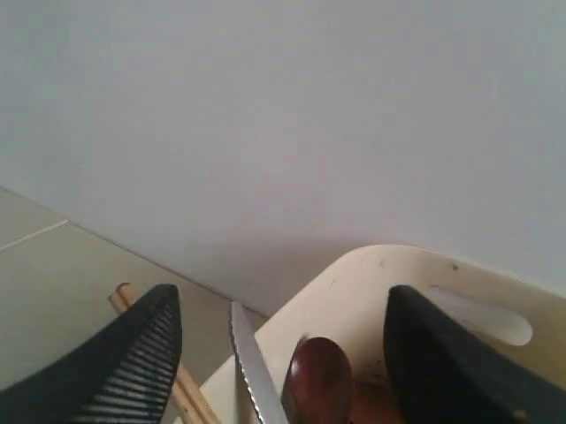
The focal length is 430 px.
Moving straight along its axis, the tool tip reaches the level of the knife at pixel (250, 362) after 9.3 centimeters.
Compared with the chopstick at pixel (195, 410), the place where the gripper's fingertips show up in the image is higher.
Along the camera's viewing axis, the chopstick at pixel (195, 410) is 20.7 centimeters out.
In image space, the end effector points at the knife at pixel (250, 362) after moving down.
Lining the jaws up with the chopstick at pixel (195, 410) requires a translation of 4.1 centimeters left and 9.4 centimeters down.
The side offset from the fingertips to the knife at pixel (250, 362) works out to 1.7 centimeters left.
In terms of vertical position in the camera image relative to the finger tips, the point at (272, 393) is further down.
